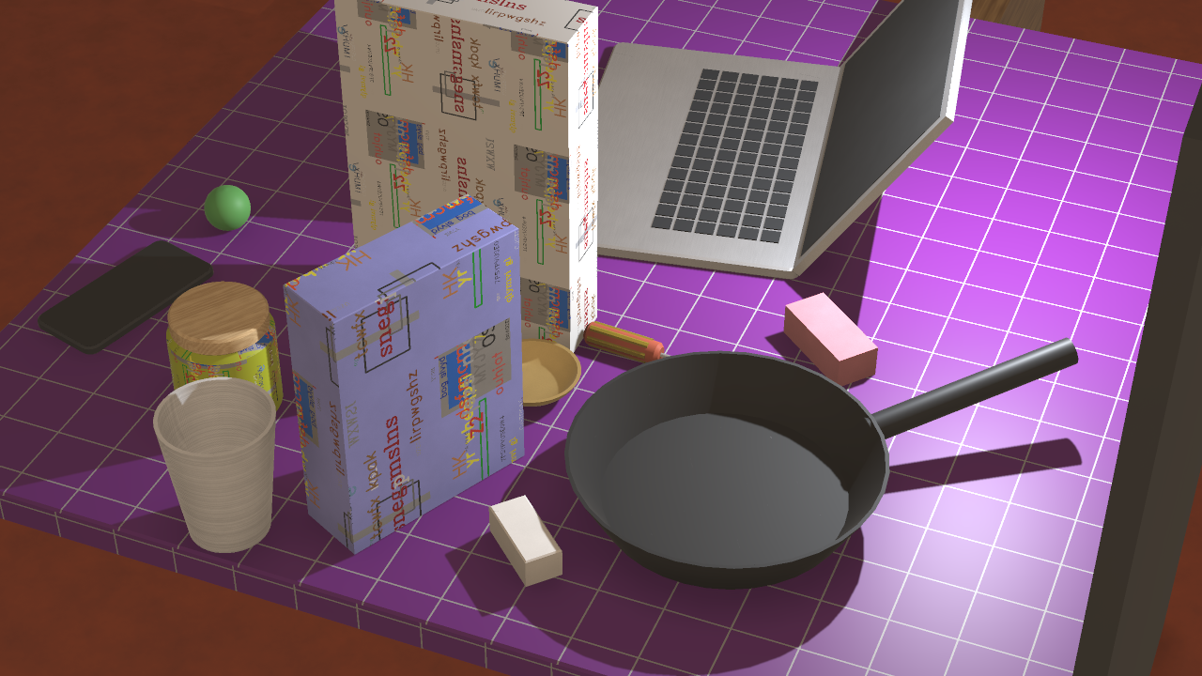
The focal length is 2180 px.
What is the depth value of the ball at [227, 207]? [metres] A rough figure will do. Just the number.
1.9
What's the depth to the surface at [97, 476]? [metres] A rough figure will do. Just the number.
1.7
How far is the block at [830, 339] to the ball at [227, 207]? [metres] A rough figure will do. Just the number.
0.5
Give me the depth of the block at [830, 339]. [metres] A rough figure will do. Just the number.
1.7
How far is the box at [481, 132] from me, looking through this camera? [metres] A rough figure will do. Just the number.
1.7
